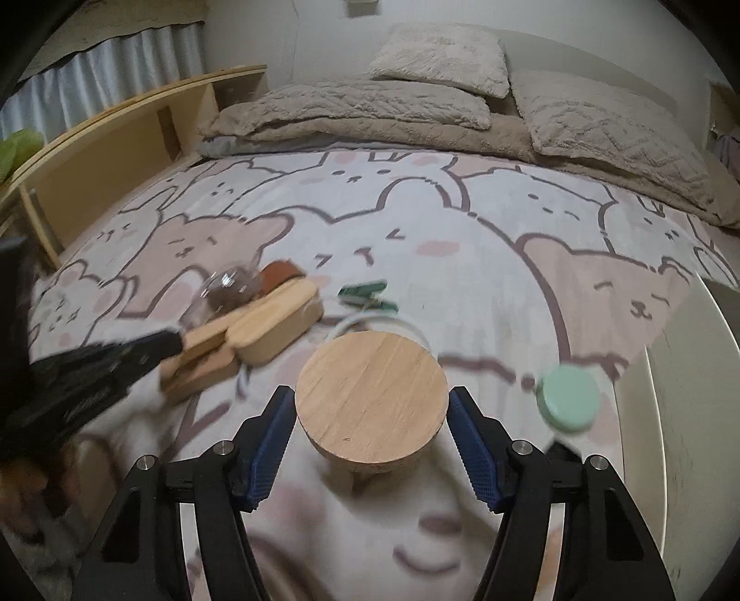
How far off is pixel [213, 360] from whoever took this picture in m? Just the number.
0.199
What's farther from the viewpoint: pixel [147, 386] or pixel [212, 135]?
pixel [212, 135]
How far back from the lens is pixel [237, 113] in m? Just the number.
0.632
How much farther into the scene does pixel [335, 148] lie than pixel [238, 412] in m? Just the number.
0.407
How far off is pixel [254, 334] from whoever took this picture in m? Just the number.
0.198
I'm wondering how far pixel [237, 113] is from pixel [212, 135]. Give it in m. Just the number.
0.100
